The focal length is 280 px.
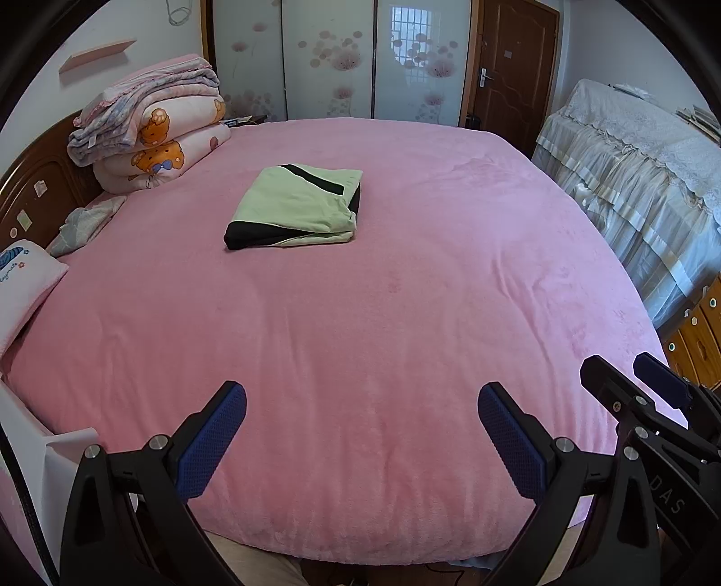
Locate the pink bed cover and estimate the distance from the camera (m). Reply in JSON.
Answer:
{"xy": [360, 338], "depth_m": 0.387}

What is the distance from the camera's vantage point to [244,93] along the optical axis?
1.58 m

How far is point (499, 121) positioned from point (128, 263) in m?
2.94

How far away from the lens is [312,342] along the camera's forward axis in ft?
1.25

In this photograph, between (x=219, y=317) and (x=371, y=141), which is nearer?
(x=219, y=317)

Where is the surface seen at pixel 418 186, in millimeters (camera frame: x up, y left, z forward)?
(329, -168, 723)

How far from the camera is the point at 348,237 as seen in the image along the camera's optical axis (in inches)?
20.77

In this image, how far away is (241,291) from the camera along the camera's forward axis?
0.45 meters

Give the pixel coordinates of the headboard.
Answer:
(40,194)

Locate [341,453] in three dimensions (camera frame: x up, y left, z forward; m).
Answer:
(-0.171, 0.020, 0.282)

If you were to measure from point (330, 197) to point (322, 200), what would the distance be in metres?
0.02

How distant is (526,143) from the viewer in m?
2.10

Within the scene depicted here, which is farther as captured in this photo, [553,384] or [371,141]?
[371,141]

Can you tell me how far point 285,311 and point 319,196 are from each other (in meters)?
0.30

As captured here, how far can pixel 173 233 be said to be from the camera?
58.1 cm

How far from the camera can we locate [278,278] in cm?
46.6

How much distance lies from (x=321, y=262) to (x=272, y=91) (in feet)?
6.57

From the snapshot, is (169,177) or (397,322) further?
(169,177)

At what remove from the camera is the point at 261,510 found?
0.754 feet
